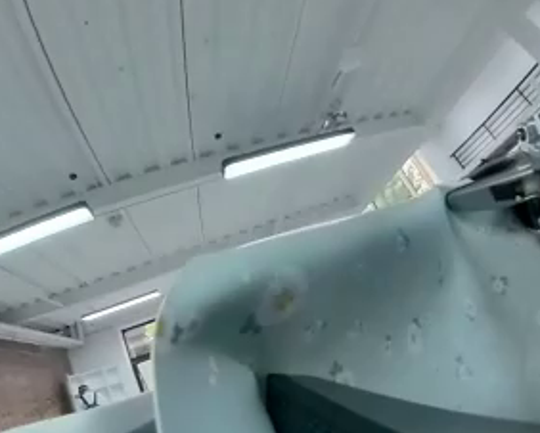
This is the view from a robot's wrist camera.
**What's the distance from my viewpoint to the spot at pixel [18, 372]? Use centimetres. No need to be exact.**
300 centimetres.

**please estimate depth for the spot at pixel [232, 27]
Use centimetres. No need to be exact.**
157 centimetres.

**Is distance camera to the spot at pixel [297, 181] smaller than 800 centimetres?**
Yes.

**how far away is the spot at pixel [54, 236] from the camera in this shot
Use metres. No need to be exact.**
2.42 metres.

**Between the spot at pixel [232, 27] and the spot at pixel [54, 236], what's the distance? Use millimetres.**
2434 millimetres.

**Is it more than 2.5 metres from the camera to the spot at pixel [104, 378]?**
Yes.

